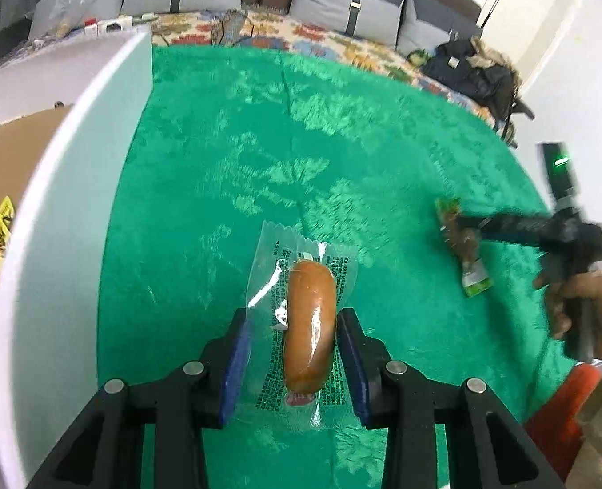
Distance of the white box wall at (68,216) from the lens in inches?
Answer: Roughly 4.8 inches.
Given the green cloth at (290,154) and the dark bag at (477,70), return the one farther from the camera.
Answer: The dark bag is further away.
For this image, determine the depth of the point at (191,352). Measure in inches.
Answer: Somewhere near 6.6 inches.
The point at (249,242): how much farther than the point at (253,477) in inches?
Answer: Close to 3.7 inches.
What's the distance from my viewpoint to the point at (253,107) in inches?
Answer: 13.0 inches.
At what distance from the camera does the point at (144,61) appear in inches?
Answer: Its depth is about 9.4 inches.
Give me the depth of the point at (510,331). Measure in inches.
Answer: It's 9.9 inches away.
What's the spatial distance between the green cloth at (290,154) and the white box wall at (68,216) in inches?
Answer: My estimate is 9.2 inches.
